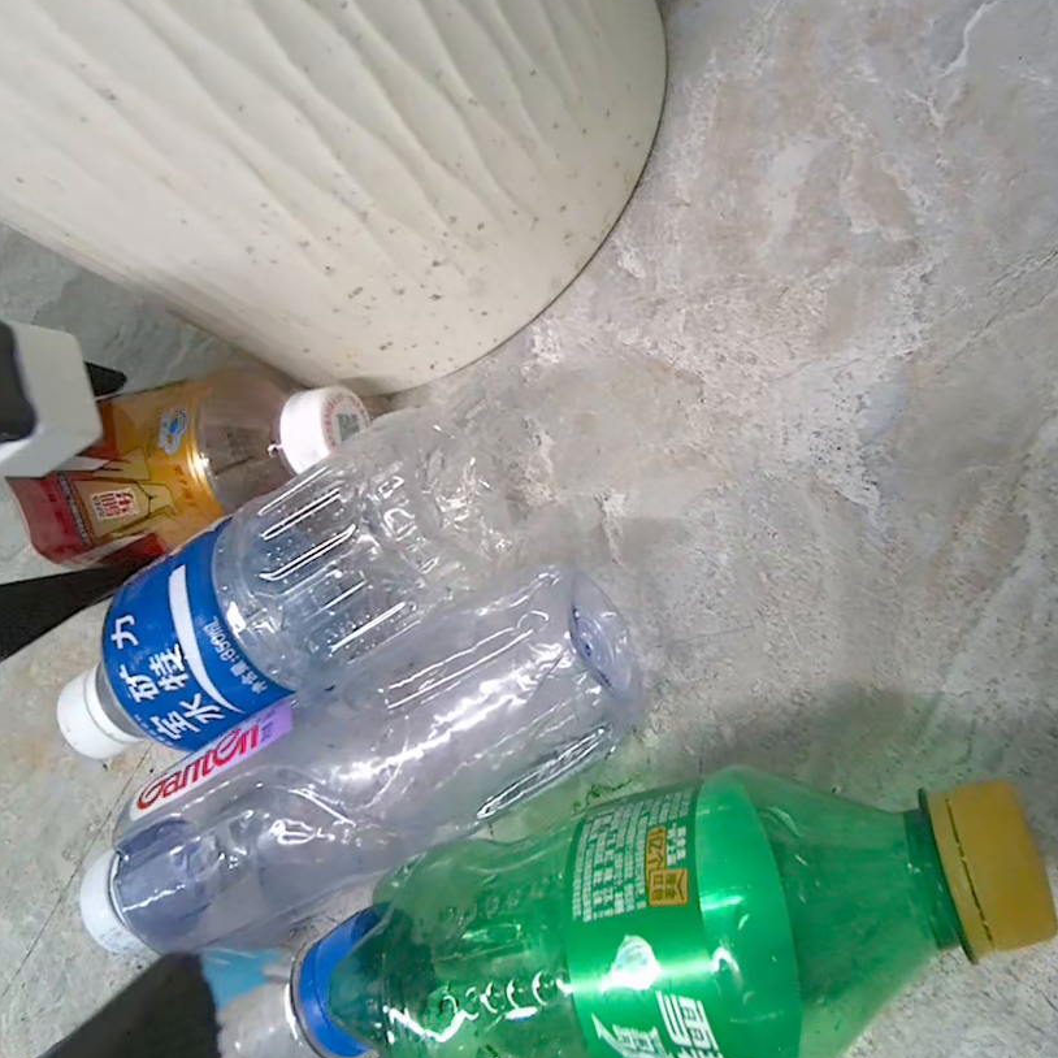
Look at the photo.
Of the yellow cap at 979,818 and the green bottle, which is smaller once you account for perspective? yellow cap
Left or right: which way does the yellow cap at 979,818 travel to reach the green bottle in this shot? left
